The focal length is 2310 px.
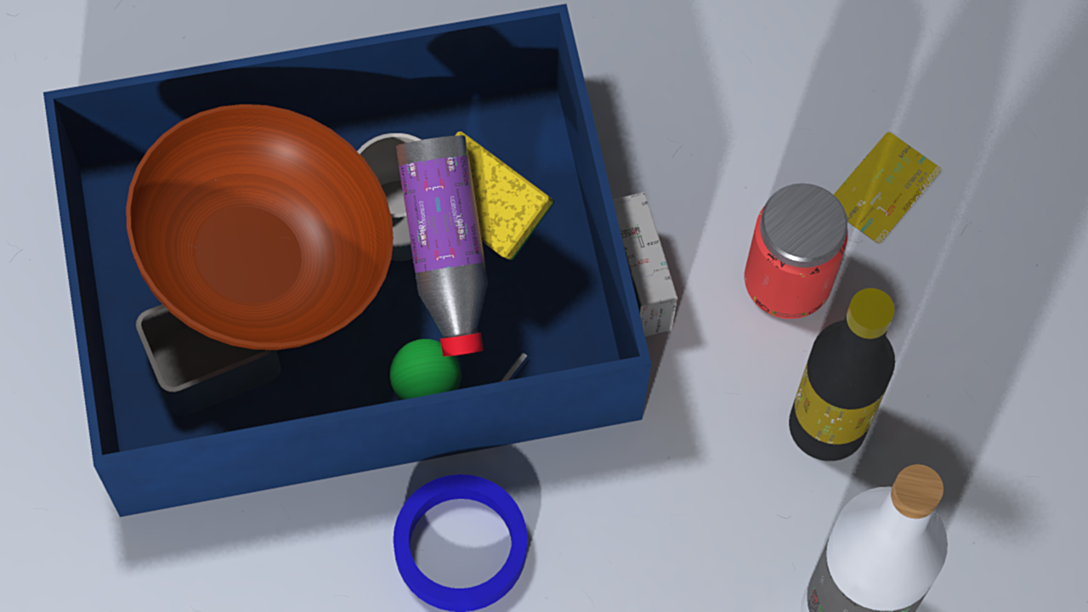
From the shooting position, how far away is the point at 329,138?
1727 mm

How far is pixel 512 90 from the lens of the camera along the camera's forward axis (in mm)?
1864

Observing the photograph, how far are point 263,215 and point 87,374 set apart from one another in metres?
0.189

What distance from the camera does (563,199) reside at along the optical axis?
183.2 cm

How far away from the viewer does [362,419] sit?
164.1cm

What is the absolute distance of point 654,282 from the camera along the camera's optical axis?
5.695 ft

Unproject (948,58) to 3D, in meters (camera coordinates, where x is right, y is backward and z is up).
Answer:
(0.330, -1.889, 0.202)

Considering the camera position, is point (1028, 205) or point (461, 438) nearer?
point (461, 438)

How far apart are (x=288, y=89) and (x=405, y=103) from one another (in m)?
0.105

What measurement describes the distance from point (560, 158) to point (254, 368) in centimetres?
30.5

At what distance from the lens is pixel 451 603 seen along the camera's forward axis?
5.521ft

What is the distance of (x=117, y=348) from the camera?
5.831 feet

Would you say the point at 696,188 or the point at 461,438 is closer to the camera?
the point at 461,438

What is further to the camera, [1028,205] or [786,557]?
[1028,205]

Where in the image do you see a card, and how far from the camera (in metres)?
[885,186], 1.843 metres

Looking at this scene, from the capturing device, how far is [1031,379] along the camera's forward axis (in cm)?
178.2

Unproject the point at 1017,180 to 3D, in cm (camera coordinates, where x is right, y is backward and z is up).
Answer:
(37.9, -184.8, 10.0)

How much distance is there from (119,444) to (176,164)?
21.9 centimetres
